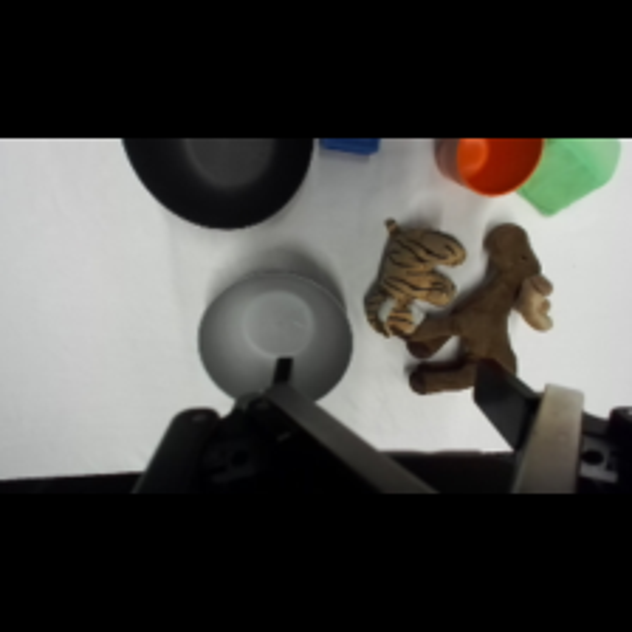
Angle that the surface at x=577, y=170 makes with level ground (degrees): 37
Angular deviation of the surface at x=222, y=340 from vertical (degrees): 36
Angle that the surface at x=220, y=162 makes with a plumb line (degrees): 88
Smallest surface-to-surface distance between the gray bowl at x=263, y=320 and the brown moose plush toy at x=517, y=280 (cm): 8
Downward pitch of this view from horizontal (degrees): 70
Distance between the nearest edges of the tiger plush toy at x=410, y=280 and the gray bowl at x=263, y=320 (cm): 2
